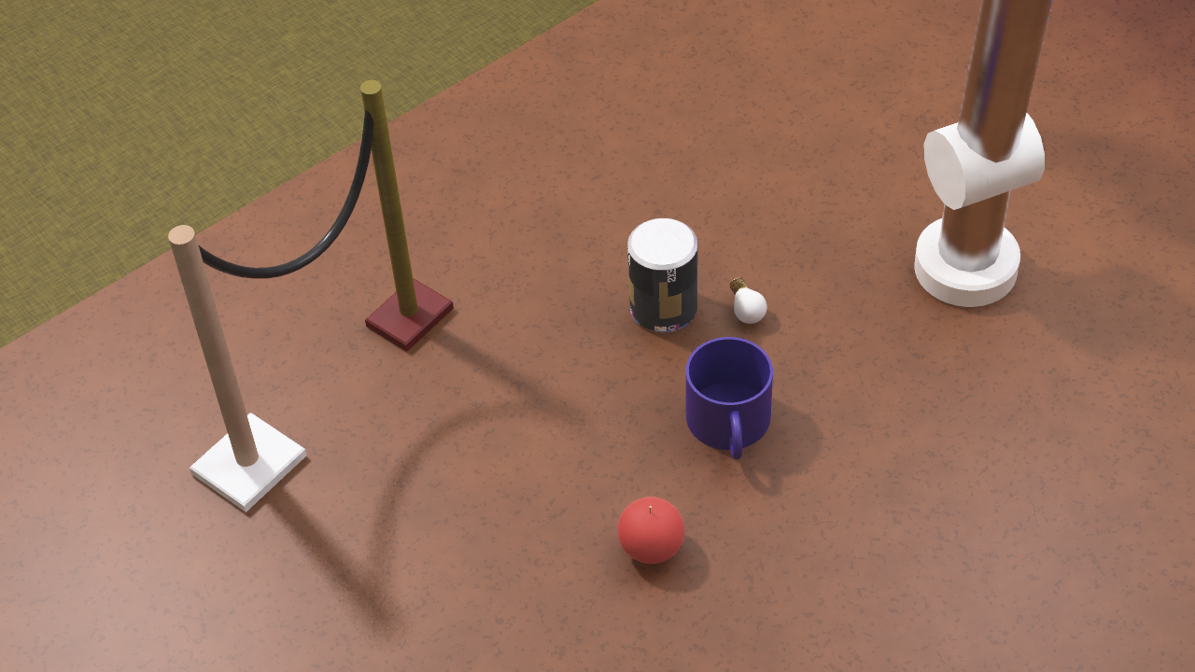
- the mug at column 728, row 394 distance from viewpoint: 2.06 m.
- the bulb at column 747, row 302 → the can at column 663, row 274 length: 0.11 m.
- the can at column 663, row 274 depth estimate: 2.05 m.
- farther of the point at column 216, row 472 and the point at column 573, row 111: The point at column 573, row 111.
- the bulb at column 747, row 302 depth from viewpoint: 2.10 m.
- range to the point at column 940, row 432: 2.02 m.
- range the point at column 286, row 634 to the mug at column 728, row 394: 0.52 m.
